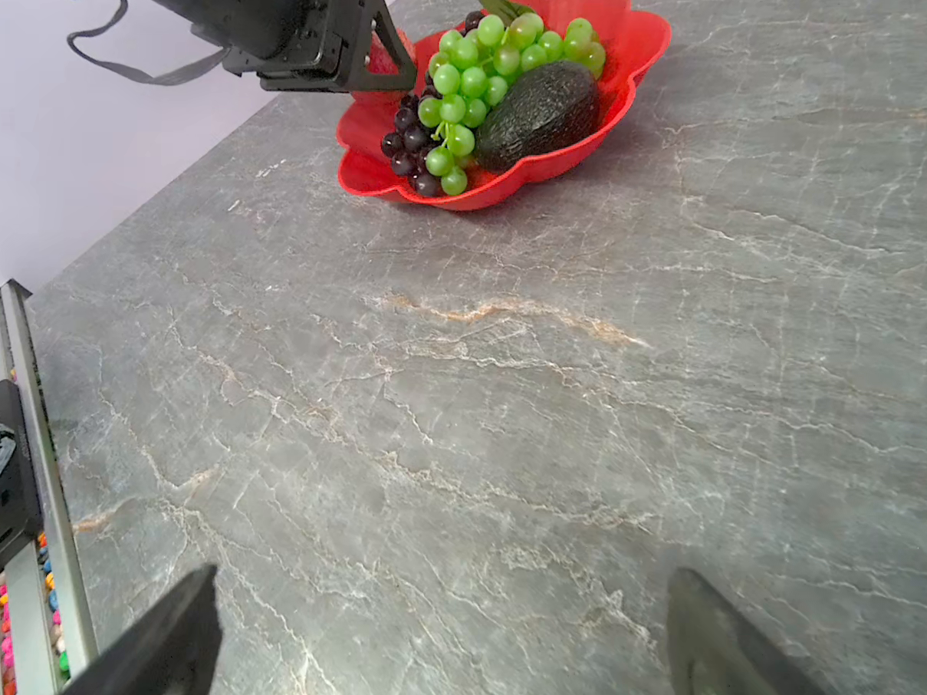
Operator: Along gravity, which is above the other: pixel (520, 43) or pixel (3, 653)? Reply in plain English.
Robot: Pixel (520, 43) is higher.
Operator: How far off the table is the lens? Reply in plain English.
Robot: It's 23.1 centimeters up.
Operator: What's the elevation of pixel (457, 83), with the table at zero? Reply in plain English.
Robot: Its height is 7.3 centimeters.
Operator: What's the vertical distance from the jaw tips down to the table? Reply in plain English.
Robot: I'd estimate 13.4 centimeters.
